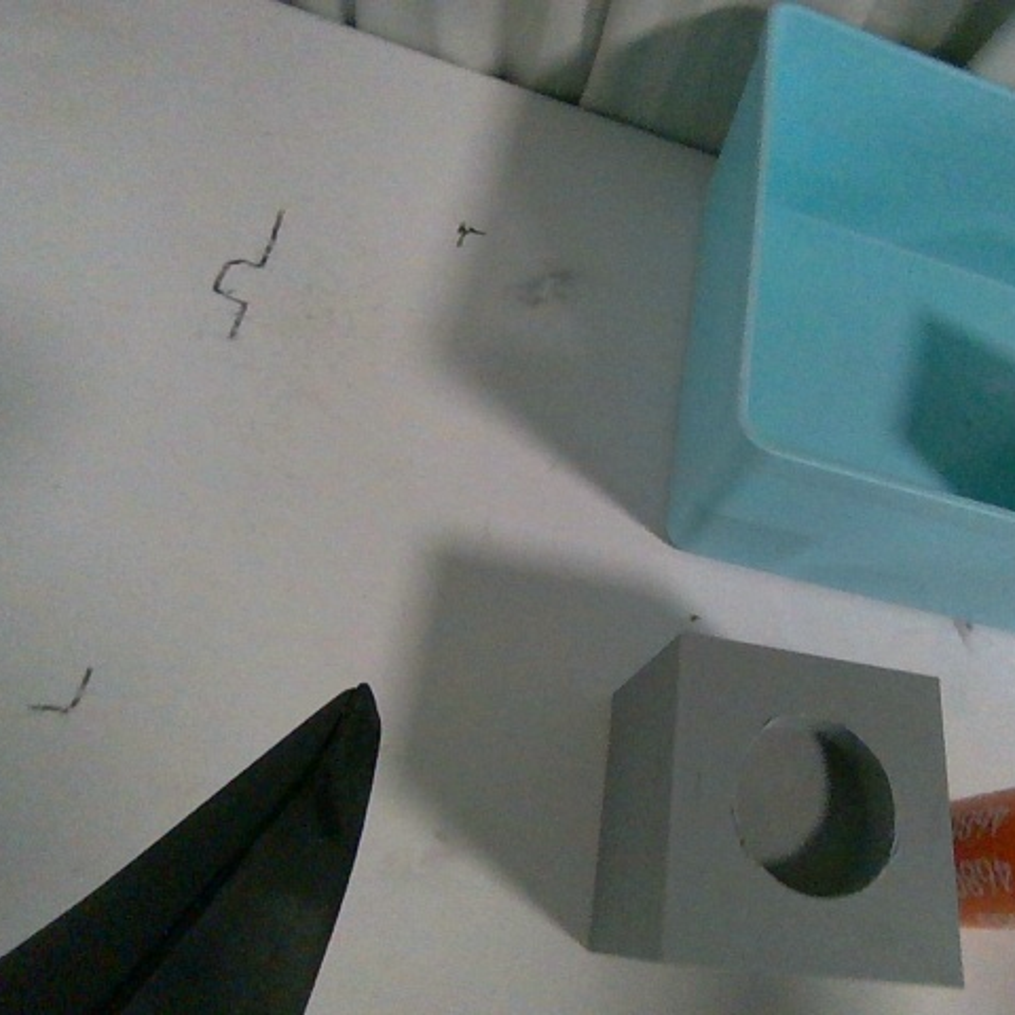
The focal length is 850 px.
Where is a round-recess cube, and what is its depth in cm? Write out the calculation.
Position in the image: (781, 829)
Edge pixels: (774, 970), (805, 657)
Apparent span = √((805 - 774)² + (970 - 657)²) = 315 px
Real span ≈ 8.7 cm
Distance = focal length × real span / apparent span = 850 × 8.7 / 315 = 23.5 cm
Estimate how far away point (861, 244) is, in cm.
47.3
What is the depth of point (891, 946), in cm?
22.8
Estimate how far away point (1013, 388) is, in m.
0.461
